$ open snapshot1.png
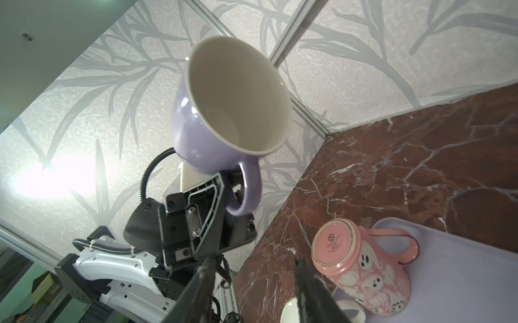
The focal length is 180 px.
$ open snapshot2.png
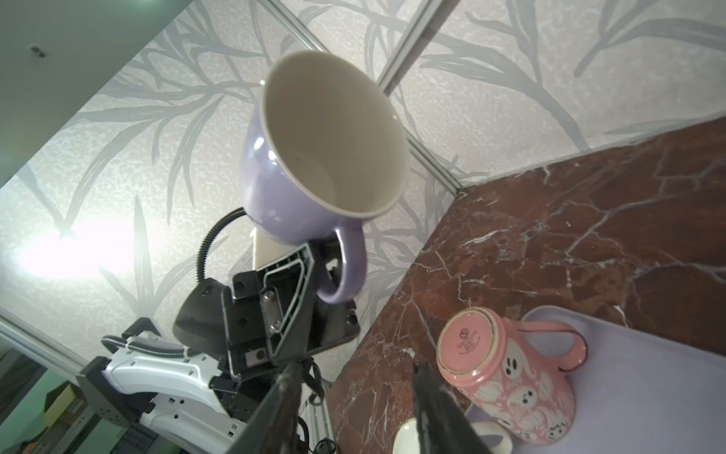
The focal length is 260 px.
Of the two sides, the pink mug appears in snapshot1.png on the right.
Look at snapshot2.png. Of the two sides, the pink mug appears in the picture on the right.
